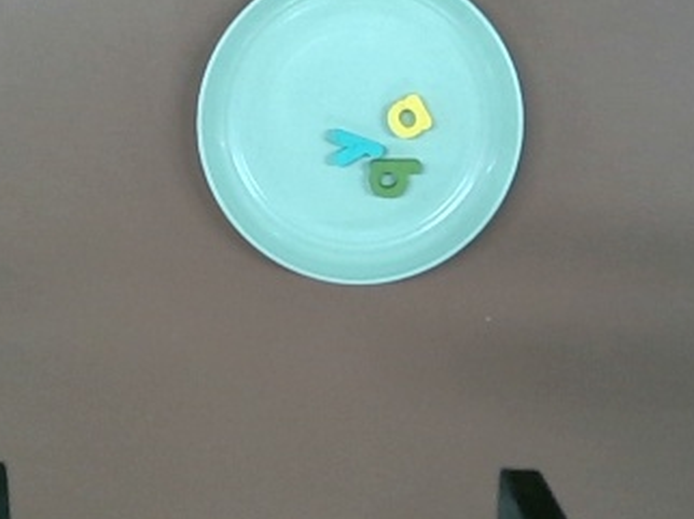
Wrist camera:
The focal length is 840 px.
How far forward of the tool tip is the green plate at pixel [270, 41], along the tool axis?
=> The approach-axis offset between the TCP and the green plate at pixel [270, 41] is 36.7 cm.
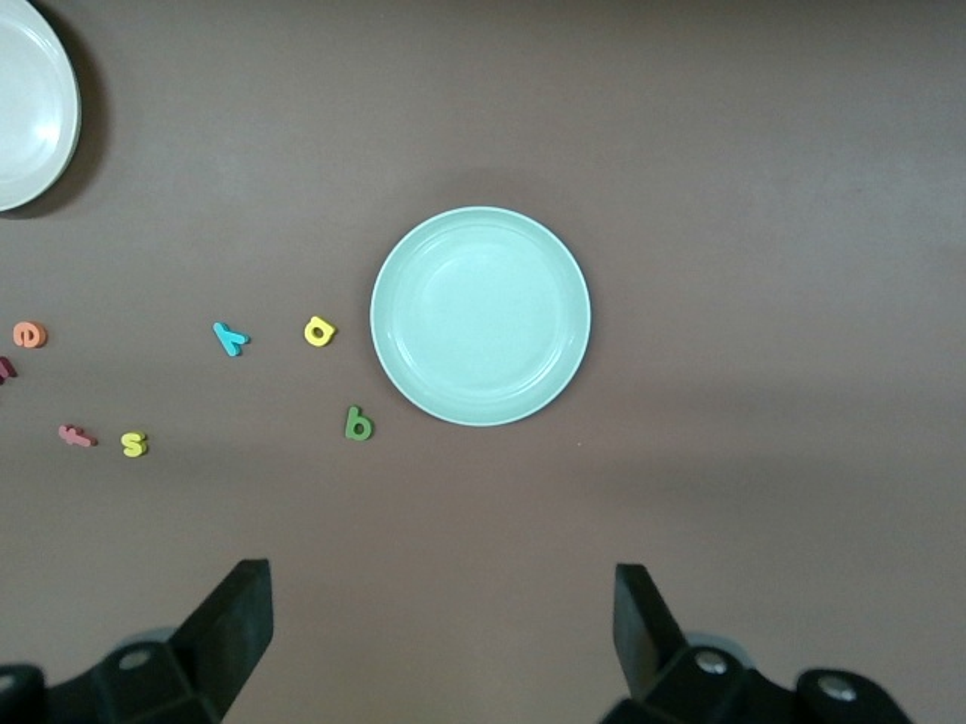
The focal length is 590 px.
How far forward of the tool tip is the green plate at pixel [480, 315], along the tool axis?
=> The approach-axis offset between the TCP and the green plate at pixel [480, 315] is 39.1 cm.
